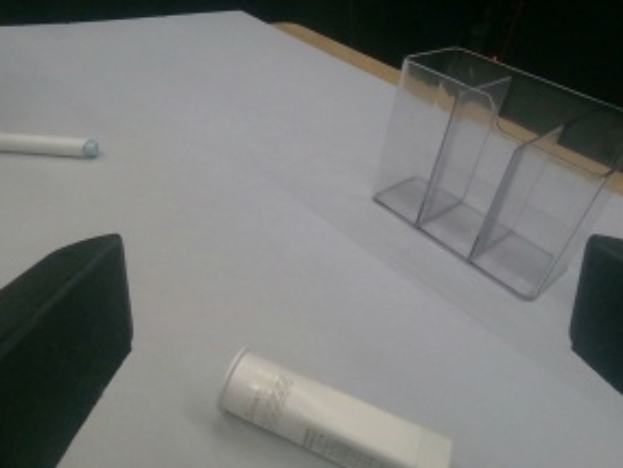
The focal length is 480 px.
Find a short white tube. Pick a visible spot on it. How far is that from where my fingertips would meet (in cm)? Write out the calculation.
Where the fingertips would meet: at (337, 248), depth ≈ 11.2 cm
Short white tube: at (353, 434), depth ≈ 17.0 cm
Ahead = object depth - fingertip depth = 17.0 - 11.2 = 5.8 cm
Right of the fingertips ≈ 1.0 cm
Down from the fingertips ≈ 7.0 cm
Total distance = √(ahead² + right² + down²) = √(5.8² + 1.0² + 7.0²) = 9.1 cm
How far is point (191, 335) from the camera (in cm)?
22.2
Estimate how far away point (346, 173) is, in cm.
36.5
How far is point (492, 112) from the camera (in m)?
0.251
